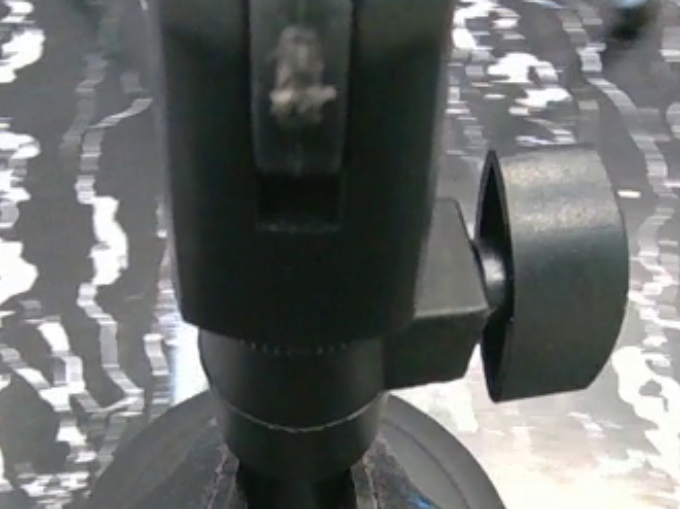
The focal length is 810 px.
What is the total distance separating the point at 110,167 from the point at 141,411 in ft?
0.46

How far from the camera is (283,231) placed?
0.248 ft

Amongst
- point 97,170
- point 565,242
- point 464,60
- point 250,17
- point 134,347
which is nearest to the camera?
point 250,17

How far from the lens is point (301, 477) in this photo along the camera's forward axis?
113 mm

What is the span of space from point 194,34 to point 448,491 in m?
0.17

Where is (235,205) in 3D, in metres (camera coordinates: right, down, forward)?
(-0.009, -0.004, 0.074)

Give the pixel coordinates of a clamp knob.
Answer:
[555,270]

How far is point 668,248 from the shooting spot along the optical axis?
418 millimetres

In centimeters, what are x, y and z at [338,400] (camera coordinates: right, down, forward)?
(0.0, 1.9, 10.2)

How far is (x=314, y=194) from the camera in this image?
0.241 feet

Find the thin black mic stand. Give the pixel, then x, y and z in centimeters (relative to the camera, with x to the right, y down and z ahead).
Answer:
(293, 147), at (-0.4, -0.9, 7.0)

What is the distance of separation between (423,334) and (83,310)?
0.30m

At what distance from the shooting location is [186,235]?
0.08 metres

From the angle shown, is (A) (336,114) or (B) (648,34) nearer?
(A) (336,114)

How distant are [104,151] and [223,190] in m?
0.39

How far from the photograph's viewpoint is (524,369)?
12.7 centimetres

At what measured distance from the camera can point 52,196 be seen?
0.42 metres

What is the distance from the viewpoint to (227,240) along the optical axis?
0.08 meters

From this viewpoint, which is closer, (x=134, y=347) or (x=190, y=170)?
(x=190, y=170)
